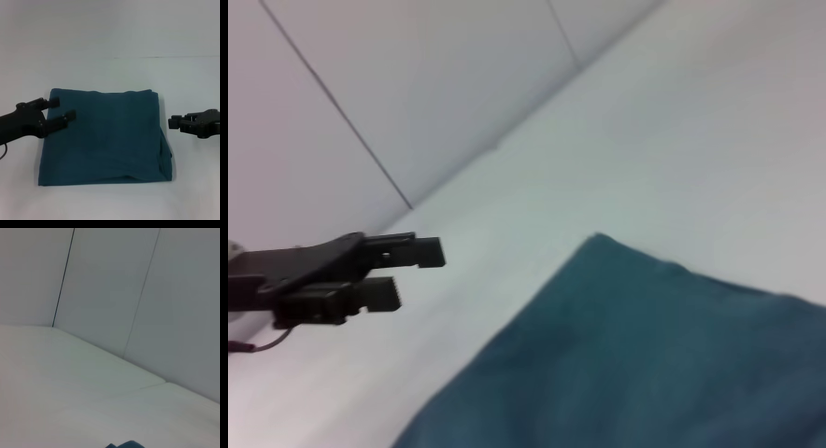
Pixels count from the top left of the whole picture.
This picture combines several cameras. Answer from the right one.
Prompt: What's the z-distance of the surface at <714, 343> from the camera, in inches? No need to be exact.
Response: Depth: 14 inches.

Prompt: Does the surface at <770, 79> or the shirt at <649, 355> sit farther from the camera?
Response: The surface at <770, 79> is deeper.

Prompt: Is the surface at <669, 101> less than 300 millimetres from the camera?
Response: No.

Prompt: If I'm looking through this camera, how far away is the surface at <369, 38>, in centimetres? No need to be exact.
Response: Maybe 78 centimetres.

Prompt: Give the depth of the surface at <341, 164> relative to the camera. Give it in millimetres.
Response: Around 800 millimetres.

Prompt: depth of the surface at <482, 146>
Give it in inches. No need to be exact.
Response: 36 inches.

